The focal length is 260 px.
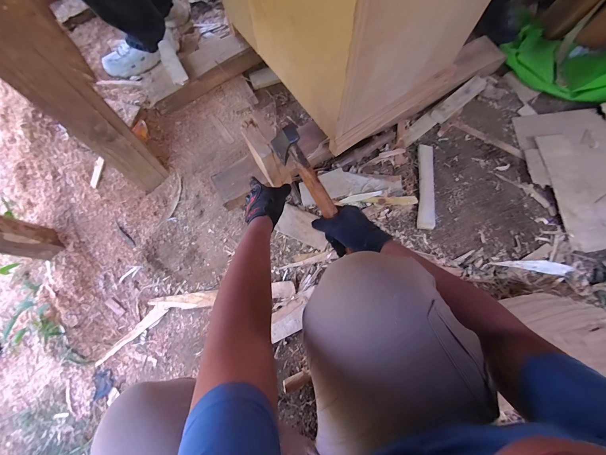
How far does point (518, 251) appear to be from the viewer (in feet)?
2.553

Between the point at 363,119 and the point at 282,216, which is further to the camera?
the point at 282,216

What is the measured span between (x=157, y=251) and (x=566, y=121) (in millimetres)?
1469

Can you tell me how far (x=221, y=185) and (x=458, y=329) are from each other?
0.694 m

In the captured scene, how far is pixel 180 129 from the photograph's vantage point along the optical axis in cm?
94.0

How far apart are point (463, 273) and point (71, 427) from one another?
1445 millimetres

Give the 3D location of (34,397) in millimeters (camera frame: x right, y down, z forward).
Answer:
(-1027, 652, 1013)

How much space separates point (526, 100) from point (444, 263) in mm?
687

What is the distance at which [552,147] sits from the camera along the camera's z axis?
2.771ft

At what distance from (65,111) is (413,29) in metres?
0.789

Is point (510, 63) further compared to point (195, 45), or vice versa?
point (195, 45)

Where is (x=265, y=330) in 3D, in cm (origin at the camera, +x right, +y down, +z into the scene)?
(-5.5, 15.3, 39.3)

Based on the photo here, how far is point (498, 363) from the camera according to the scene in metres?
0.363

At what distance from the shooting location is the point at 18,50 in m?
0.477

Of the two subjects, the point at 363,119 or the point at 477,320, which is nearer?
the point at 477,320

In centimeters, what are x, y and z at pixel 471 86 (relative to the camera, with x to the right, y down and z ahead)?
(56.5, -47.0, 88.4)

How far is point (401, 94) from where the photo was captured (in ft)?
2.491

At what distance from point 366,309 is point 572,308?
603mm

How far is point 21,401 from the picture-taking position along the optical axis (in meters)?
1.023

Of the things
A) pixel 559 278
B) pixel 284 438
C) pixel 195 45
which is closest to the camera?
pixel 284 438

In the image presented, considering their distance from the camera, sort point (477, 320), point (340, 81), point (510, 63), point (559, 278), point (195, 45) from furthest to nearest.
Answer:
1. point (195, 45)
2. point (510, 63)
3. point (559, 278)
4. point (340, 81)
5. point (477, 320)

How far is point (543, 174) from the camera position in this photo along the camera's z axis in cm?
82.3

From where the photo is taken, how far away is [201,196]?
91.5cm
